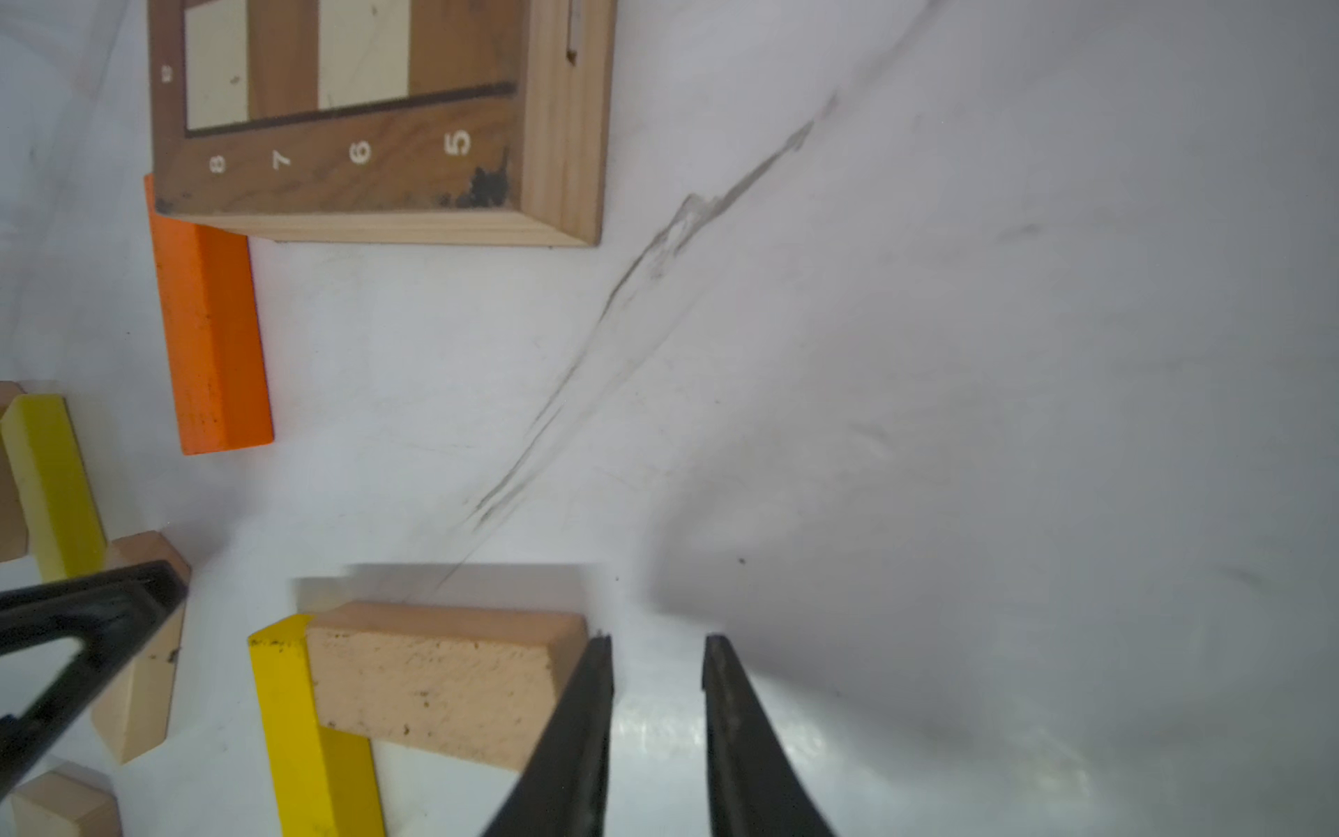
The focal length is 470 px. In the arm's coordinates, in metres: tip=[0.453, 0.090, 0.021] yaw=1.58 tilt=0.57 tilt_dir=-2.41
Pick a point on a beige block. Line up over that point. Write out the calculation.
Beige block: at (448, 681)
Spot straight below the gripper: (670, 648)
Gap right in the picture ~ -0.050 m
Gap up in the picture ~ -0.012 m
Picture right, in the arm's axes = (cos(yaw), sin(yaw)) = (cos(1.58), sin(1.58)) = (-0.009, 1.000)
Picture up, in the arm's axes = (-sin(yaw), cos(yaw)) = (-1.000, -0.009)
Move = gap right * picture right + gap up * picture up = -0.050 * (-0.009, 1.000) + (-0.012) * (-1.000, -0.009) = (0.012, -0.050) m
Goal = tip + move = (0.453, 0.090) + (0.012, -0.050) = (0.465, 0.040) m
Length of the move = sqrt(0.012**2 + (-0.050)**2) = 0.051 m
Lined up to begin with (within 0.02 m)? 0.051 >= 0.02, so no
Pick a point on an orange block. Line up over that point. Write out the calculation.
Orange block: at (202, 257)
Spot straight below the gripper: (670, 648)
Gap right in the picture ~ -0.148 m
Gap up in the picture ~ 0.088 m
Picture right, in the arm's axes = (cos(yaw), sin(yaw)) = (cos(1.58), sin(1.58)) = (-0.009, 1.000)
Picture up, in the arm's axes = (-sin(yaw), cos(yaw)) = (-1.000, -0.009)
Move = gap right * picture right + gap up * picture up = -0.148 * (-0.009, 1.000) + 0.088 * (-1.000, -0.009) = (-0.087, -0.149) m
Goal = tip + move = (0.453, 0.090) + (-0.087, -0.149) = (0.366, -0.059) m
Length of the move = sqrt((-0.087)**2 + (-0.149)**2) = 0.173 m
Lined up to begin with (within 0.02 m)? 0.173 >= 0.02, so no
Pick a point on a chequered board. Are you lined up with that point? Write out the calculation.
Chequered board: at (281, 59)
Spot straight below the gripper: (670, 648)
Gap right in the picture ~ -0.073 m
Gap up in the picture ~ 0.115 m
Picture right, in the arm's axes = (cos(yaw), sin(yaw)) = (cos(1.58), sin(1.58)) = (-0.009, 1.000)
Picture up, in the arm's axes = (-sin(yaw), cos(yaw)) = (-1.000, -0.009)
Move = gap right * picture right + gap up * picture up = -0.073 * (-0.009, 1.000) + 0.115 * (-1.000, -0.009) = (-0.114, -0.074) m
Goal = tip + move = (0.453, 0.090) + (-0.114, -0.074) = (0.339, 0.016) m
Length of the move = sqrt((-0.114)**2 + (-0.074)**2) = 0.136 m
Lined up (within 0.02 m)? 0.136 >= 0.02, so no
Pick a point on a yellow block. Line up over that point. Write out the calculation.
Yellow block: at (323, 771)
Spot straight below the gripper: (670, 648)
Gap right in the picture ~ -0.101 m
Gap up in the picture ~ -0.051 m
Picture right, in the arm's axes = (cos(yaw), sin(yaw)) = (cos(1.58), sin(1.58)) = (-0.009, 1.000)
Picture up, in the arm's axes = (-sin(yaw), cos(yaw)) = (-1.000, -0.009)
Move = gap right * picture right + gap up * picture up = -0.101 * (-0.009, 1.000) + (-0.051) * (-1.000, -0.009) = (0.052, -0.101) m
Goal = tip + move = (0.453, 0.090) + (0.052, -0.101) = (0.505, -0.011) m
Length of the move = sqrt(0.052**2 + (-0.101)**2) = 0.114 m
Lined up to begin with (within 0.02 m)? 0.114 >= 0.02, so no
